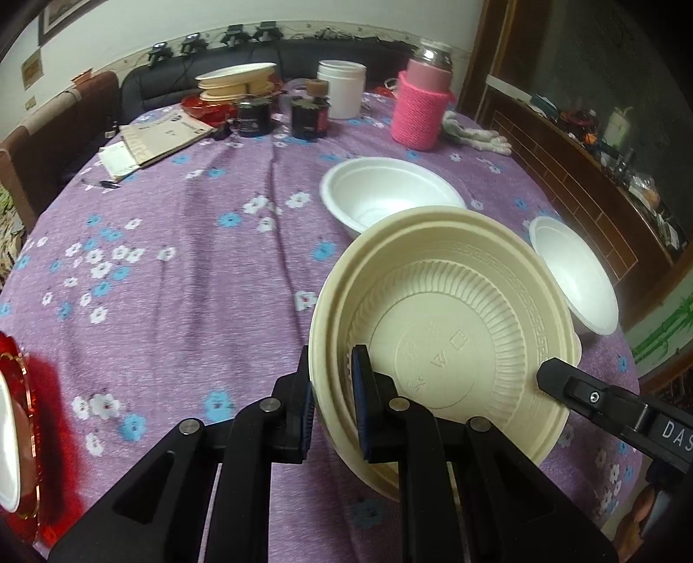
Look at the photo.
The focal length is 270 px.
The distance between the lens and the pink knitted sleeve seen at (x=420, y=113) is 31.8cm.
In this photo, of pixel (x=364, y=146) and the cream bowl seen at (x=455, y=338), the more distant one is pixel (x=364, y=146).
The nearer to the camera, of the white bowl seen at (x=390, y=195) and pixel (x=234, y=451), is pixel (x=234, y=451).
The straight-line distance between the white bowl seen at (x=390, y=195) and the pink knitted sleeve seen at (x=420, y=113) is 17.7cm.
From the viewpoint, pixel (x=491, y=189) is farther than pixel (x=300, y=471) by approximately 20.1cm.
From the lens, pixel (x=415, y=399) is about 13.3cm away.
